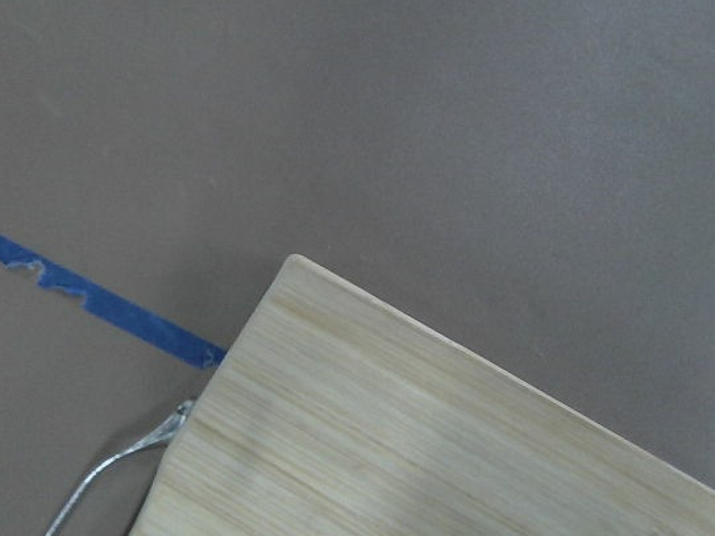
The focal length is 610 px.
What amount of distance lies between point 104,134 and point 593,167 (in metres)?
0.194

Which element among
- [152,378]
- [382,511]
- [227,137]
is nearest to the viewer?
[382,511]

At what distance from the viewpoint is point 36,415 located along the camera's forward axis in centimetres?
21.5

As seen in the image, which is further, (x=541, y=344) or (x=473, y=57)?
(x=473, y=57)

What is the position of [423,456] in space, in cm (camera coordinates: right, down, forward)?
(2.2, 6.3, 20.3)

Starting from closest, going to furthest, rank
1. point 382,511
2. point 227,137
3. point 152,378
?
point 382,511, point 152,378, point 227,137

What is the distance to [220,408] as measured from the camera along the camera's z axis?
0.203 m

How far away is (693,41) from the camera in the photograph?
259 mm

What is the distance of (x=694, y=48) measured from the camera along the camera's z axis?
25.8 centimetres

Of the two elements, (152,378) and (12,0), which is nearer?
(152,378)

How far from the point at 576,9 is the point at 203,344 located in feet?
0.681

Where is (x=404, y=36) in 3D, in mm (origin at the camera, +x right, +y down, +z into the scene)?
(20, -97, 253)

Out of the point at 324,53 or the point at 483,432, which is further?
the point at 324,53

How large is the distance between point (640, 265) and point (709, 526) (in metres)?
0.094

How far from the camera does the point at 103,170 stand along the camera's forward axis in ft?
0.771

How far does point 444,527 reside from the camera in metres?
0.199

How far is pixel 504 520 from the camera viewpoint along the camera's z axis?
0.656 feet

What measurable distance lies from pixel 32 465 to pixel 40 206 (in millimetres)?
94

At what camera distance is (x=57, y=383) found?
8.57 inches

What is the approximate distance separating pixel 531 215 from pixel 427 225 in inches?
1.64

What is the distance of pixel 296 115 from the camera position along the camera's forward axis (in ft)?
0.799

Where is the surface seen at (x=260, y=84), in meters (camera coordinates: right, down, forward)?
(-0.039, -0.074, 0.245)

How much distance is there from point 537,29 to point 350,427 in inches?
7.13
